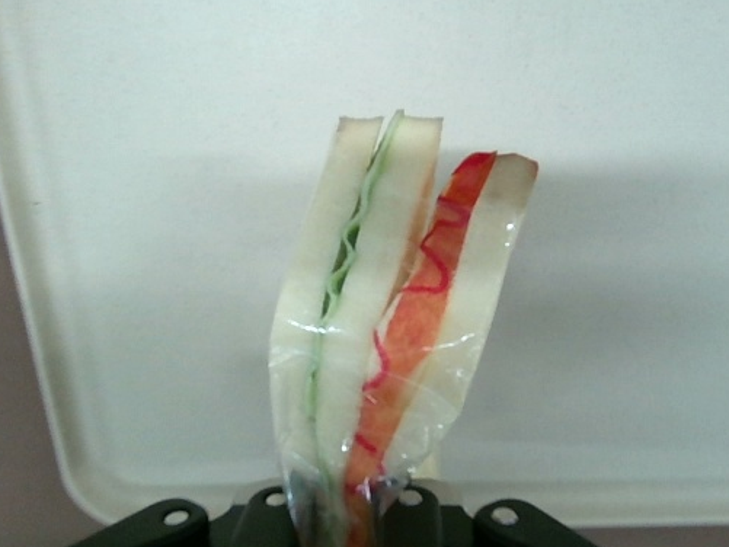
Q1. Please compute the straight-line distance between the tray @ (690, 134) and the sandwich @ (392, 310). Reply in plain English.
A1. Roughly 16.8 cm in a straight line.

Q2. Seen from the camera, which is farther off, the sandwich @ (392, 310) or the tray @ (690, 134)? Reply in plain English.
A2. Probably the tray.

Q3. Could you estimate how far pixel (690, 149) is from the camera? Reply in plain English.
A3. Roughly 22.2 cm.

